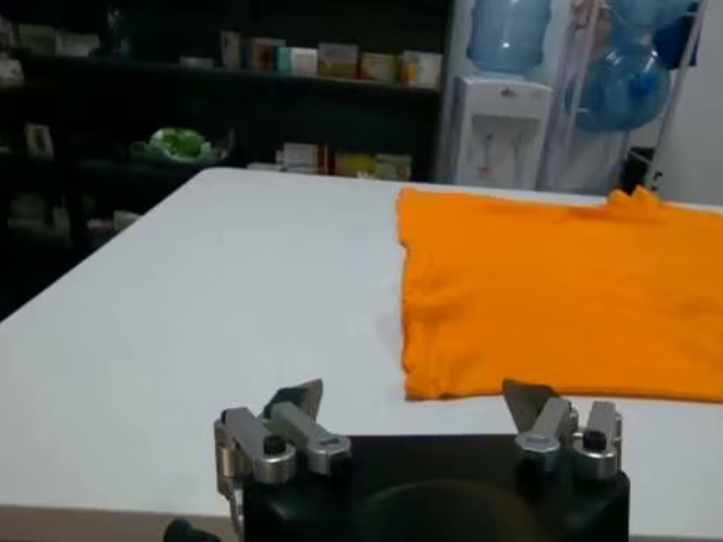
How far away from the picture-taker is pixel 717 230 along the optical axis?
625 mm

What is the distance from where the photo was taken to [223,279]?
0.46 metres

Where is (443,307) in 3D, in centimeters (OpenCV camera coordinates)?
(7.1, 3.1, 41.3)

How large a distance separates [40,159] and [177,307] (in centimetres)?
187.4

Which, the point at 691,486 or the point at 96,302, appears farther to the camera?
the point at 96,302

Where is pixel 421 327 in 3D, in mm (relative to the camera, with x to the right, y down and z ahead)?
(48, 45, 383)

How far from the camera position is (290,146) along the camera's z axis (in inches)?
77.13

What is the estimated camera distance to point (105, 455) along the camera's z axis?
0.27m

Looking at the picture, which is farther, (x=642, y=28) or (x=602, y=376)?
(x=642, y=28)

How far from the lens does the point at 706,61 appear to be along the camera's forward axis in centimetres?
181.7

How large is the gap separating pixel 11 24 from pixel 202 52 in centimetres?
67.7

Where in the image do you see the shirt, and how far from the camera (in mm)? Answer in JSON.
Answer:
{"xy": [613, 296], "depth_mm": 453}

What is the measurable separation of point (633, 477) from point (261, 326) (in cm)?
27.6

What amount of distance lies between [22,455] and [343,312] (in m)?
0.23

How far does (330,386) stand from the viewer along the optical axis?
1.073 feet

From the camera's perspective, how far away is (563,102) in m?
1.83

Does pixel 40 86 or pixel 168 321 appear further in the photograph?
pixel 40 86

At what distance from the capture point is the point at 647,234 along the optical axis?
0.61 metres
